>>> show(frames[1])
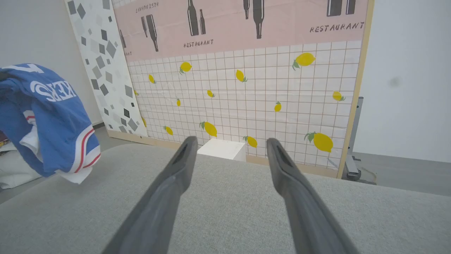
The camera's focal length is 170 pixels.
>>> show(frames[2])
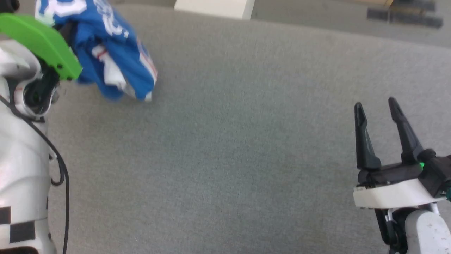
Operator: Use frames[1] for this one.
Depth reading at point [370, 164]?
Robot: 88 centimeters
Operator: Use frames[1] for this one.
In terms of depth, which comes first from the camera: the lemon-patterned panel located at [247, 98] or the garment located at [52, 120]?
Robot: the garment
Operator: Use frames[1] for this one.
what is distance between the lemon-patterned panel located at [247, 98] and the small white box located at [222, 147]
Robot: 29 centimeters
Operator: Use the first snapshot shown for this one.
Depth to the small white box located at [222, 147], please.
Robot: 93 centimeters
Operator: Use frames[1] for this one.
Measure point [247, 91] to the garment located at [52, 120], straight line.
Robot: 70 centimeters
